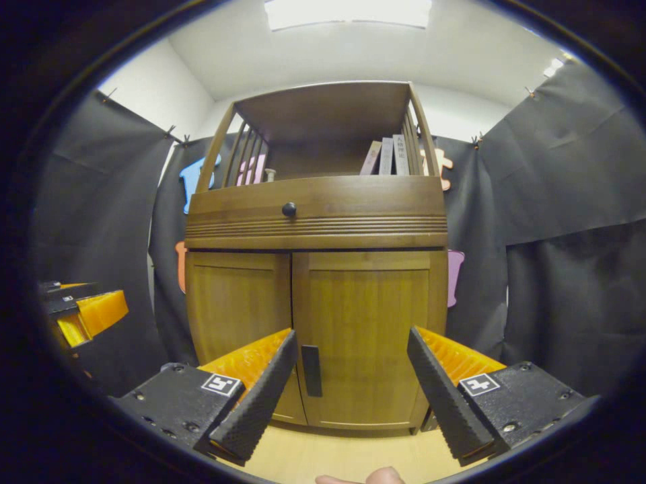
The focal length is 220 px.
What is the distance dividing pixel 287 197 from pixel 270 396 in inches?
14.61

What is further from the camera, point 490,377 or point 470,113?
point 470,113

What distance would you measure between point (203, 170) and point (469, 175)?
1.306 metres

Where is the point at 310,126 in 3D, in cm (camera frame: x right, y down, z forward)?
(-6.3, -51.0, 72.8)

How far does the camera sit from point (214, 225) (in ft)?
1.358

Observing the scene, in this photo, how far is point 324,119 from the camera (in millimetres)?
696

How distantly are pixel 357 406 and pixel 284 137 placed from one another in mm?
1020

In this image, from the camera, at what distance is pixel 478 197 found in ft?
3.153

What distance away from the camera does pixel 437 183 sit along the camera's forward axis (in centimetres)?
36.3

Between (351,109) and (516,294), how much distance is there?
114.8 cm

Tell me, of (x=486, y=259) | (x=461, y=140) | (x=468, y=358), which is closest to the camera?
(x=468, y=358)

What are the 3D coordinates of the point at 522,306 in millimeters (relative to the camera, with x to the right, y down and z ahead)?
(880, 332, 612)

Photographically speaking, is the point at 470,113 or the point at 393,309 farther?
the point at 470,113

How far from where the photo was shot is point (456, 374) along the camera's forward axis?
70mm

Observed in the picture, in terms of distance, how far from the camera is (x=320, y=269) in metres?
0.370

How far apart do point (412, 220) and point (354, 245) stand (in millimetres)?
115

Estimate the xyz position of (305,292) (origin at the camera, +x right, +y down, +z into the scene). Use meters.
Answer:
(-0.033, 0.101, 0.371)

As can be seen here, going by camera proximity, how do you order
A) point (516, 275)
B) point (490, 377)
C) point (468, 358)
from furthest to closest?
point (516, 275) → point (468, 358) → point (490, 377)

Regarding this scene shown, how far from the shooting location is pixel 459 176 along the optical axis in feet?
3.338

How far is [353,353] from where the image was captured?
34.1 centimetres

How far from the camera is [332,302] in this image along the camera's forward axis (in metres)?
0.361

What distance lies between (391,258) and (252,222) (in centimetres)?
26.9

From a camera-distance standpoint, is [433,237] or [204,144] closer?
[433,237]
